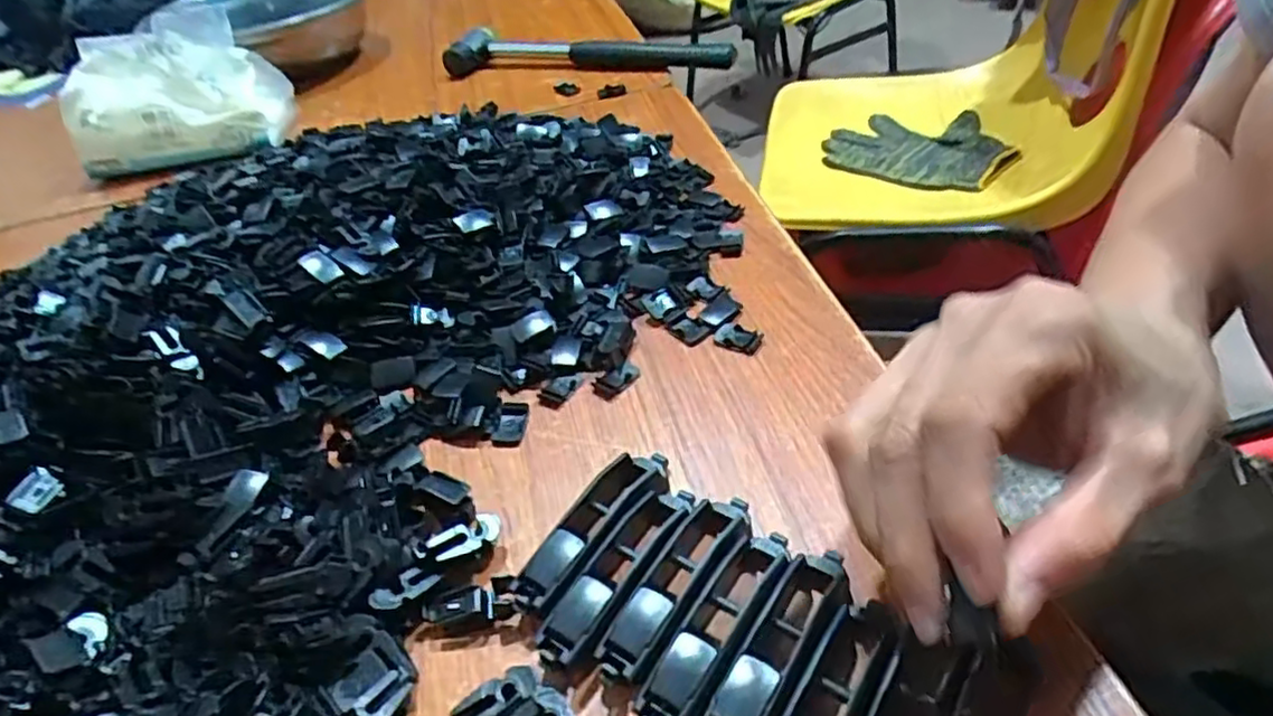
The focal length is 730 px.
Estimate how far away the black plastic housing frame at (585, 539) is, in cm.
25.1
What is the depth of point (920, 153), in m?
0.801
